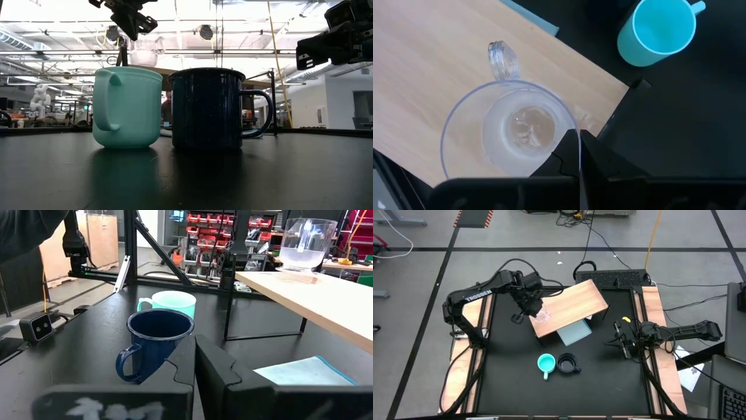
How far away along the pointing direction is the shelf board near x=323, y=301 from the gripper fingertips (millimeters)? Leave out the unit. 148
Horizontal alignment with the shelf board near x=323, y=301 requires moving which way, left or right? right
